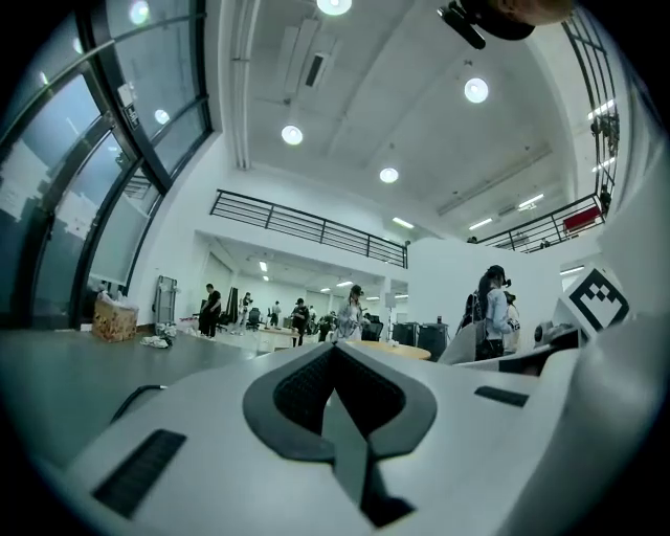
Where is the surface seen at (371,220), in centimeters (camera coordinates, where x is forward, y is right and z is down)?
(562.1, 136.5, -170.6)

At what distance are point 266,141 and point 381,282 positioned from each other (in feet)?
20.02

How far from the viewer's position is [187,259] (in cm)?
312.8

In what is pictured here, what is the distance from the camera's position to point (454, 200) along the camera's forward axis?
580.4 centimetres

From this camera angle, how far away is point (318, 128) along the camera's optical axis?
4036 mm

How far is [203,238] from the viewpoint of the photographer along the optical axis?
3713 mm

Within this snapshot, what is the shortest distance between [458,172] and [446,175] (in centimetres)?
46.4

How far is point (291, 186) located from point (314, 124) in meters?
2.15

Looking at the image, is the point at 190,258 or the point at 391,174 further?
the point at 391,174

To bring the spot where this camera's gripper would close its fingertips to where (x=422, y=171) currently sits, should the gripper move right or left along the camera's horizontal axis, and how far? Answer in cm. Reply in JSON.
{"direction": "right", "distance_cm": 329.6}

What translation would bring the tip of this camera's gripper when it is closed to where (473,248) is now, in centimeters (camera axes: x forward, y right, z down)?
(312.8, 353.1, -50.8)

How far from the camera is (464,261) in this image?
135.06 inches

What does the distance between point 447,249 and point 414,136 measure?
12.084ft

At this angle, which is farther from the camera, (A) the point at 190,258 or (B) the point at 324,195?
(B) the point at 324,195

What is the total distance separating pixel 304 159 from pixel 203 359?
6.07 m

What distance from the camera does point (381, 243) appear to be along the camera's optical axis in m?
5.44

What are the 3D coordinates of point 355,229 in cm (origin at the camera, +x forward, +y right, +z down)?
(504.3, 69.5, -120.0)

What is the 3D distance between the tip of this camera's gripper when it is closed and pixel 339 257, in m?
4.46

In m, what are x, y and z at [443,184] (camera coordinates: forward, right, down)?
(5.241, 4.420, -3.317)

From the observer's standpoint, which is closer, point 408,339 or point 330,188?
point 408,339

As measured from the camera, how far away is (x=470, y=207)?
5850 millimetres

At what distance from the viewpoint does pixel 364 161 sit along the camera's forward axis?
510.1 cm

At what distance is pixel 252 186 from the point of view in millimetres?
4170

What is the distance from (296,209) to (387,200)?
3597 millimetres

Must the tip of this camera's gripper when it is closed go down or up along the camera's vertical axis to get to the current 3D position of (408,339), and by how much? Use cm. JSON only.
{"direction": "down", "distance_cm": 182.6}
